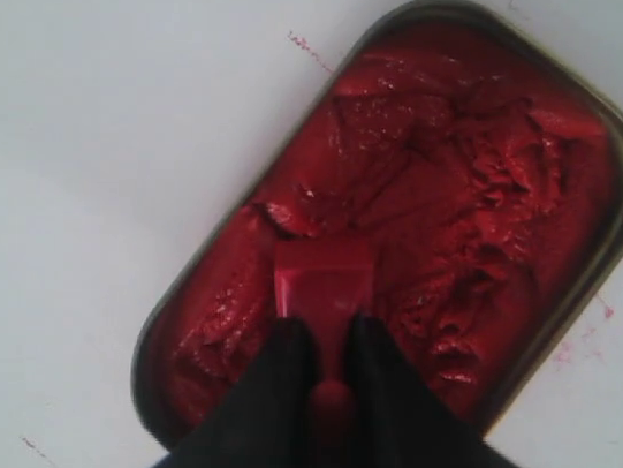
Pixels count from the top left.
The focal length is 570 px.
Query: What is the distance between the camera and the spot at pixel x=12, y=122? [centimetres]
Result: approximately 16 centimeters
Query: The spot at pixel x=134, y=176 — depth? [centimetres]
Result: approximately 16 centimeters
Query: need distance the spot at pixel x=432, y=294 to the spot at pixel x=249, y=348
[centimetres]
Result: approximately 5 centimeters
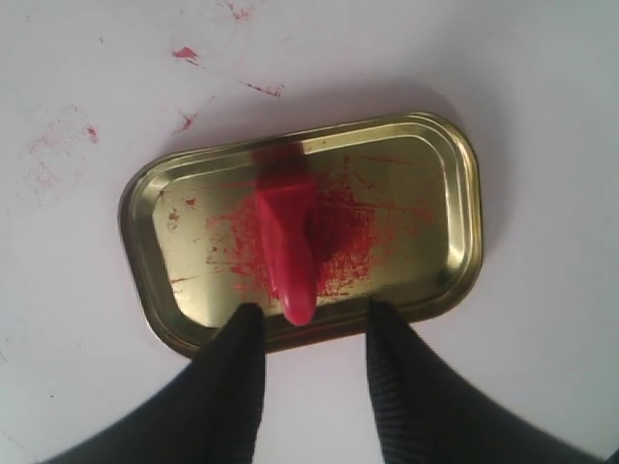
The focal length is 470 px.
Query: What is the distance between the camera and the spot at pixel x=214, y=134? [centimetres]
Result: approximately 18 centimeters
Query: The spot at pixel x=598, y=314 — depth? [centimetres]
Result: approximately 22 centimeters
Query: need distance the spot at pixel x=355, y=114 to the spot at pixel x=598, y=314
[centimetres]
Result: approximately 14 centimeters
